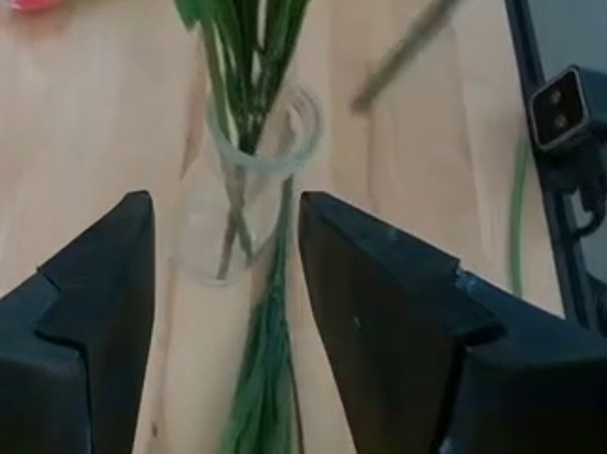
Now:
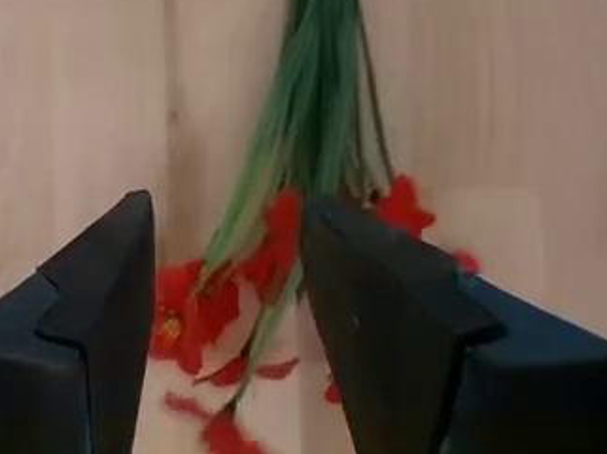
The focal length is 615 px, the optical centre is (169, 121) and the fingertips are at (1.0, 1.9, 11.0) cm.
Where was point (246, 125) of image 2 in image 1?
[215, 425]
